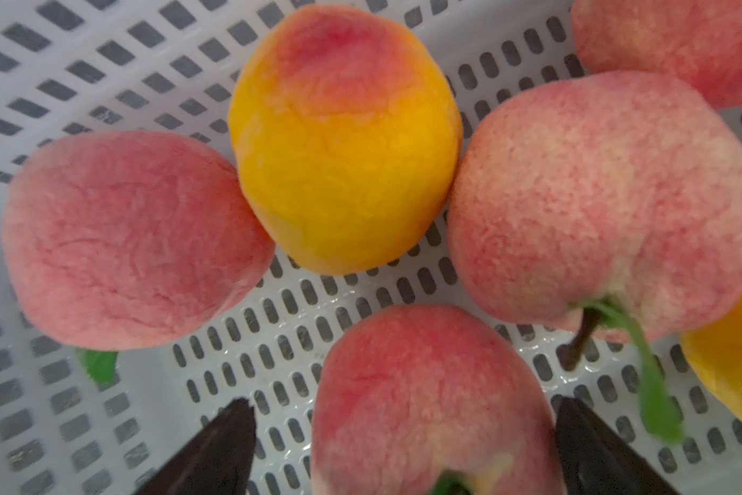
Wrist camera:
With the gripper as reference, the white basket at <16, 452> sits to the left.
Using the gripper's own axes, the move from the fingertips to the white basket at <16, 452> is 12.8 cm left, 3.0 cm down and 1.0 cm forward.
